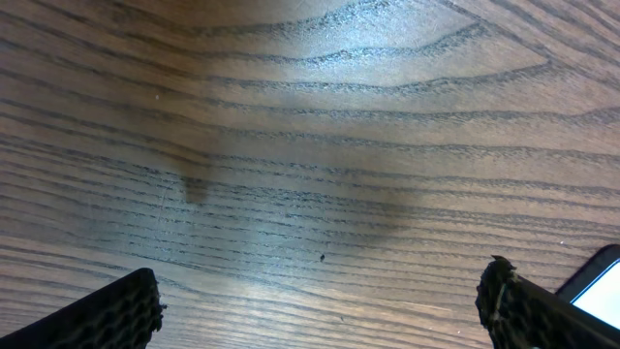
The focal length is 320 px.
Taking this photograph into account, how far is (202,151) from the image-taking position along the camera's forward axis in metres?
0.107

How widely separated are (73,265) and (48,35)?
0.083 metres

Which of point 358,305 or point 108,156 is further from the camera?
point 358,305

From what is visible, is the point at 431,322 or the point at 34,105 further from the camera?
the point at 431,322

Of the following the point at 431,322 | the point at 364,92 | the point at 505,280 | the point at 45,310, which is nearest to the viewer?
the point at 505,280

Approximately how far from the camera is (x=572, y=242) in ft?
0.503

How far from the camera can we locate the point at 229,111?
103mm

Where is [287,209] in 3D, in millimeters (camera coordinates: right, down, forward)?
(-9, 13, 123)

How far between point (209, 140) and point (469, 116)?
9.3 centimetres

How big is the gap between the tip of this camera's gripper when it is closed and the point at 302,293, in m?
0.052

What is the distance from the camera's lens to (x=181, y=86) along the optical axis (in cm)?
9.7

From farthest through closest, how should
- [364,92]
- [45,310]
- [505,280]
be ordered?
1. [45,310]
2. [364,92]
3. [505,280]

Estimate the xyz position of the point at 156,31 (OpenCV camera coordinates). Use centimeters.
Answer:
(-4.4, -4.1, 9.0)

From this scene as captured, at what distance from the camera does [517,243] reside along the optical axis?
149mm

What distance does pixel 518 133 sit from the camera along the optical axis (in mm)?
121

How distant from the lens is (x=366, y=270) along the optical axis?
0.143 metres

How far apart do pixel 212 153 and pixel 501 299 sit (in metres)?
0.098

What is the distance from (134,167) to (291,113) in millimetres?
56

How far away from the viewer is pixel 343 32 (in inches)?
3.80

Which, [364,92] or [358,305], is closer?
[364,92]

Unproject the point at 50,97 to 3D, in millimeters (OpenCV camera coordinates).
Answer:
(-78, -24, 94)

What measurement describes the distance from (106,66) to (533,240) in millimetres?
187

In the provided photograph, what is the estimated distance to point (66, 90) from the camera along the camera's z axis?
0.306 feet

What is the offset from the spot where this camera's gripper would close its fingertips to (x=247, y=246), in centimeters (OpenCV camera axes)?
(-2.5, -0.5, 3.3)

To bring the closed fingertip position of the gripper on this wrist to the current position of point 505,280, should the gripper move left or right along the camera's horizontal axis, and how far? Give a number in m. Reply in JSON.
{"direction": "right", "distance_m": 0.053}

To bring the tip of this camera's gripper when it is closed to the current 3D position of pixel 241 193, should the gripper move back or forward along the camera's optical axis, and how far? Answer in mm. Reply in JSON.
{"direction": "forward", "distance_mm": 21}
